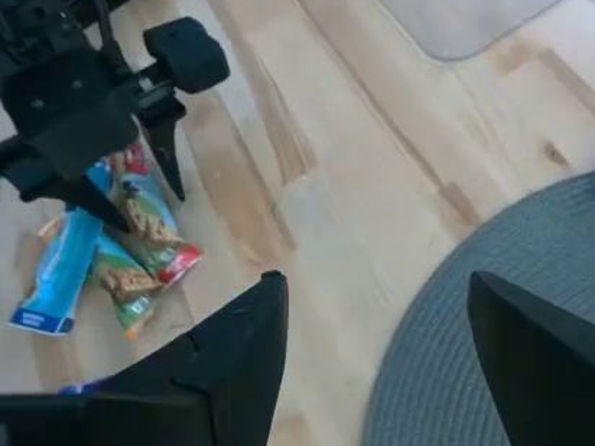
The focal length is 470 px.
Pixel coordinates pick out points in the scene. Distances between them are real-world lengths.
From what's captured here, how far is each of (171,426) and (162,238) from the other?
297 mm

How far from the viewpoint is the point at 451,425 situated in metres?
0.252

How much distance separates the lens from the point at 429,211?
298 mm

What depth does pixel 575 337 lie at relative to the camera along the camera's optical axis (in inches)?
2.69

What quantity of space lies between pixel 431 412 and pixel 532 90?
21.7 cm

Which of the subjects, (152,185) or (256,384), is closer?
(256,384)

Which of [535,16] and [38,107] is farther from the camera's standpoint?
[535,16]

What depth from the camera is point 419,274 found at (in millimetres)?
287

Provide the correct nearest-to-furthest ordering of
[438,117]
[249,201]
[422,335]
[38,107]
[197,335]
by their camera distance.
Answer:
[197,335] → [38,107] → [422,335] → [438,117] → [249,201]

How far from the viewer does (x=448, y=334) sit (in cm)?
26.9

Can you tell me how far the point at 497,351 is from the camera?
3.42 inches

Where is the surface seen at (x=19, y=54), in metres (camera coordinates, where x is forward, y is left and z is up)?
(0.253, 0.141, 0.086)

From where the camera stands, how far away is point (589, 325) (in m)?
0.073

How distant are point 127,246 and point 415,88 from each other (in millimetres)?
239

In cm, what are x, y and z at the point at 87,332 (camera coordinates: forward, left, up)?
(35.8, 15.1, -8.0)

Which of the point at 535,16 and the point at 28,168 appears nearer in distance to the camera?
the point at 28,168

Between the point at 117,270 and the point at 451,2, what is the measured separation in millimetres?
316

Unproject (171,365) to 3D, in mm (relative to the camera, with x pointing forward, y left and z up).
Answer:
(67, 17, -20)

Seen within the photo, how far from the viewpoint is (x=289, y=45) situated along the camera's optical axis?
0.388 m

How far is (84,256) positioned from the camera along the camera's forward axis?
35.4cm

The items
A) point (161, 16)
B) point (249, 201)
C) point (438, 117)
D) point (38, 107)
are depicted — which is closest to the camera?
point (38, 107)

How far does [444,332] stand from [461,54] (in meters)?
0.199

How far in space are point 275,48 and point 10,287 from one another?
28.8 cm
